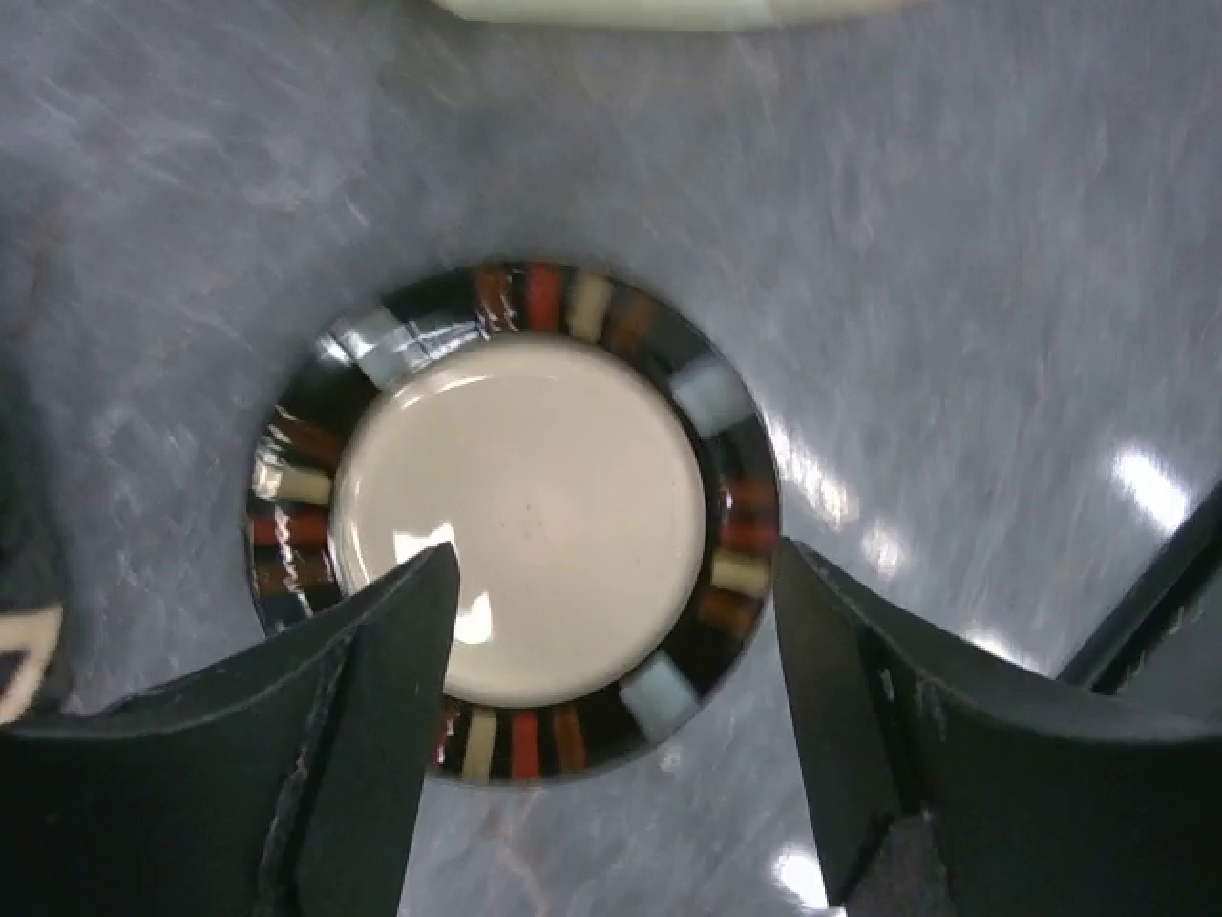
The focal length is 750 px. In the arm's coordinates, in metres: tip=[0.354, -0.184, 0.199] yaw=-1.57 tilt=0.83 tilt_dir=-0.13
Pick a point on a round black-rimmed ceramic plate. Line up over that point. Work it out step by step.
Round black-rimmed ceramic plate: pixel (455, 310)
Spot straight below the gripper: (562, 478)
Offset right in the picture ≈ -0.043 m
Offset up in the picture ≈ 0.071 m
Picture right, in the arm's axes = (cos(yaw), sin(yaw)) = (cos(-1.57), sin(-1.57)) = (0.001, -1.000)
Picture up, in the arm's axes = (-sin(yaw), cos(yaw)) = (1.000, 0.001)
Move = offset right × picture right + offset up × picture up = -0.043 × (0.001, -1.000) + 0.071 × (1.000, 0.001) = (0.071, 0.043) m
Goal = tip + move = (0.354, -0.184) + (0.071, 0.043) = (0.425, -0.141) m
Distance to move = √(0.071² + 0.043²) = 0.083 m
Lined up already (within 0.02 m)? 0.083 ≥ 0.02, so no
